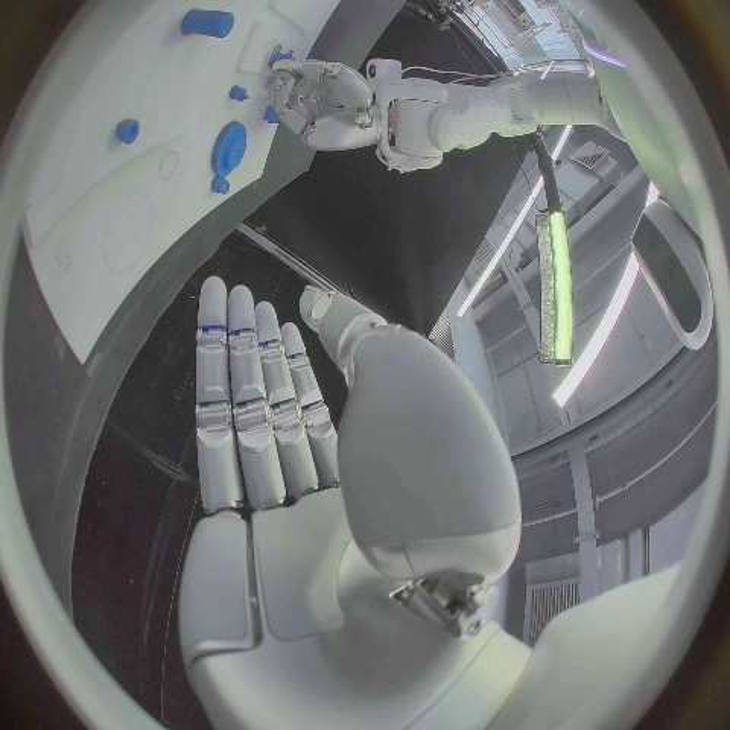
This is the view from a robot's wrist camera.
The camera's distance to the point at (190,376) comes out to 0.614 meters.
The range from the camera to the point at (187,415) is 0.583 meters.
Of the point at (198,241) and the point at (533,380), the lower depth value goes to the point at (198,241).
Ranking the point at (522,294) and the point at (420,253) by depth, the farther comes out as the point at (522,294).
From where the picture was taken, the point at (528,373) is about 2.142 meters away.
